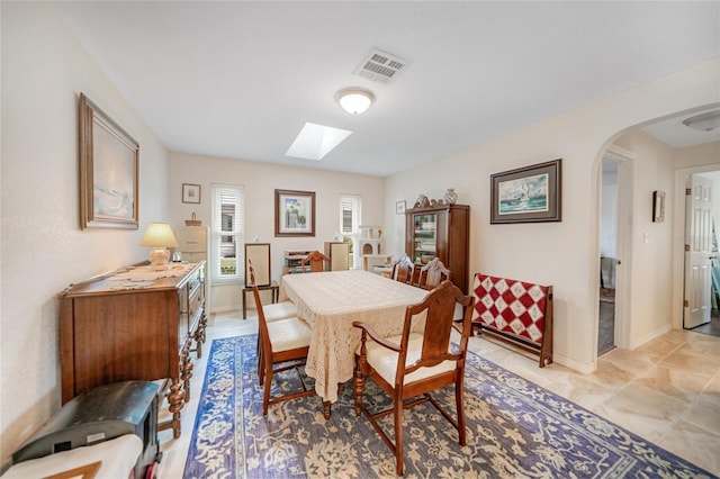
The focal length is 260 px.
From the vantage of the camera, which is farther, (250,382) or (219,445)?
(250,382)

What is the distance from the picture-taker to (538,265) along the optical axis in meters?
2.82

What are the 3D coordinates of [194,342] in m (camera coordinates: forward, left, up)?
(3.04, 1.95, -1.21)

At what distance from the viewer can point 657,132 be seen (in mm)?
2928

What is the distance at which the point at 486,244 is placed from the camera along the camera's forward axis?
343cm

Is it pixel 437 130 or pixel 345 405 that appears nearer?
pixel 345 405

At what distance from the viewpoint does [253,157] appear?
13.7 feet

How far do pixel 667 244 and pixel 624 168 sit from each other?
4.63 ft

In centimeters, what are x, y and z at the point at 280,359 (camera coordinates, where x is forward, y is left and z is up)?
(188, 58, -87)

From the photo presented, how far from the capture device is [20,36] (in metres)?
1.20

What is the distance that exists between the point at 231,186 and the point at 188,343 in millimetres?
3058

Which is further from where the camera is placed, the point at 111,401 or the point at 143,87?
the point at 143,87

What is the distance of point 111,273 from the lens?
1951 mm

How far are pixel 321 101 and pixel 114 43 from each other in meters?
1.41

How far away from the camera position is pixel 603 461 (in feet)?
4.86

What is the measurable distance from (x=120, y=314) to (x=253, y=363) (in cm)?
144

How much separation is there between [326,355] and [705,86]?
3.23m

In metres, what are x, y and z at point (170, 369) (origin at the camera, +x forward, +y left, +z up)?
(1.53, 1.12, -0.77)

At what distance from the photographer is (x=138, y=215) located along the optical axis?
2.60m

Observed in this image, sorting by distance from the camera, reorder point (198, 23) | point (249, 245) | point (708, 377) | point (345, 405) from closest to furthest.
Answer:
point (198, 23) → point (345, 405) → point (708, 377) → point (249, 245)

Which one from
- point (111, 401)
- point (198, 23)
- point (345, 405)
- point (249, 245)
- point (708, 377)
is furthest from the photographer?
point (249, 245)

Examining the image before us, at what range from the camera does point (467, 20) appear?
1.47m

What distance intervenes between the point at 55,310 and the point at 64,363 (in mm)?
285
